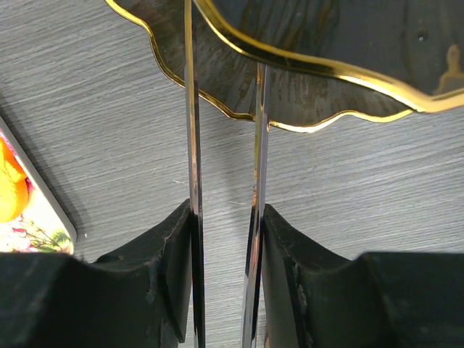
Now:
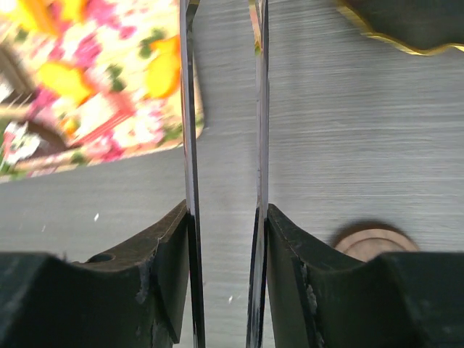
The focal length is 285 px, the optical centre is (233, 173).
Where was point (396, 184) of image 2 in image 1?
hidden
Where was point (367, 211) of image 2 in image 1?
hidden
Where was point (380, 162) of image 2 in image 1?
hidden
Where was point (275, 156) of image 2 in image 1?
hidden
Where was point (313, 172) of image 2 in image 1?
[226, 259]
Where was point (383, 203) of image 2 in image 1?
hidden
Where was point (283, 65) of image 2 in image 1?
[151, 147]
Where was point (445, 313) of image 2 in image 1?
on the gripper
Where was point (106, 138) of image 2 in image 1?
out of view
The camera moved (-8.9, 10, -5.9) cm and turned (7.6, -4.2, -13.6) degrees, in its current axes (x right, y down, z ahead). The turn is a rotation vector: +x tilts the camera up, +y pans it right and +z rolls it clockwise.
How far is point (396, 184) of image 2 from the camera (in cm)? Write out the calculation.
Match in image 1: hidden, so can't triangulate
Estimated depth: about 26.9 cm
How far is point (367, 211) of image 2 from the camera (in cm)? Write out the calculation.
Match in image 1: hidden, so can't triangulate
Estimated depth: about 27.8 cm
